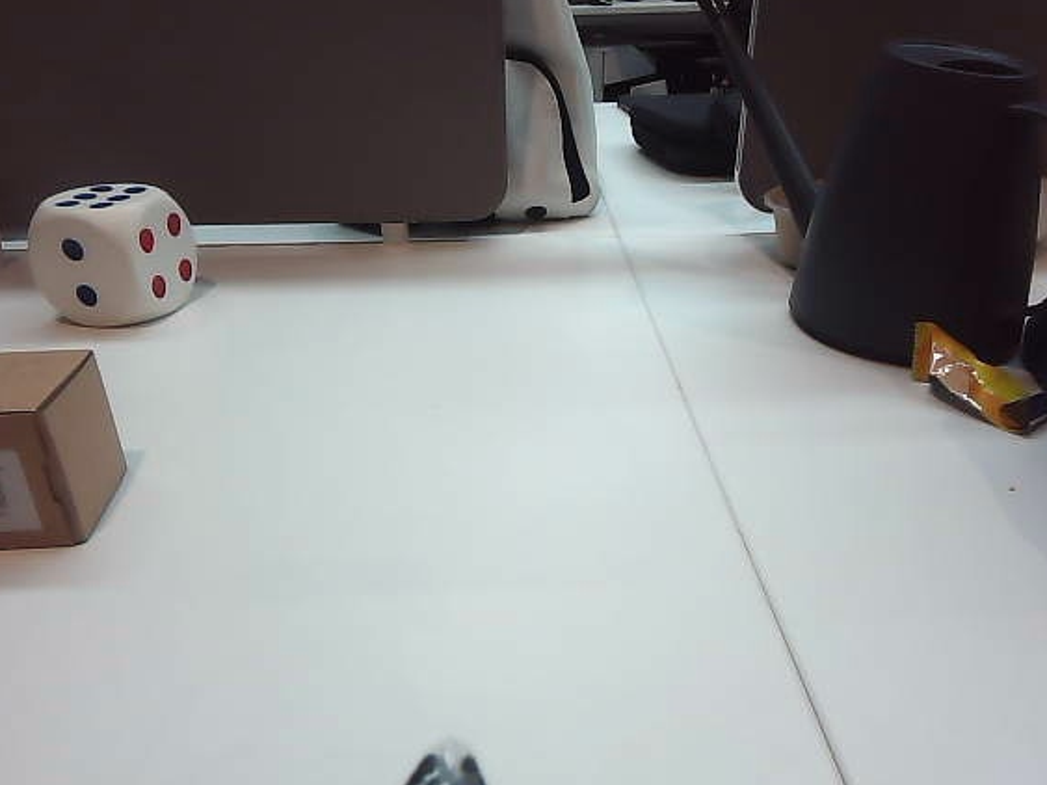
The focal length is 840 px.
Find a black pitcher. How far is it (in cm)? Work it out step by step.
Pixel: (927, 199)
Edge pixels: (846, 350), (916, 43)
Apparent size = √((916 − 846)² + (350 − 43)²) = 315 px
Physical size ≈ 18.3 cm
Depth = focal length × physical size ÷ apparent size = 840 × 18.3 ÷ 315 = 48.8 cm
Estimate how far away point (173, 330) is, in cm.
59.0
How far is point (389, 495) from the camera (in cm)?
40.7
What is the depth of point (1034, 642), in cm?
31.7
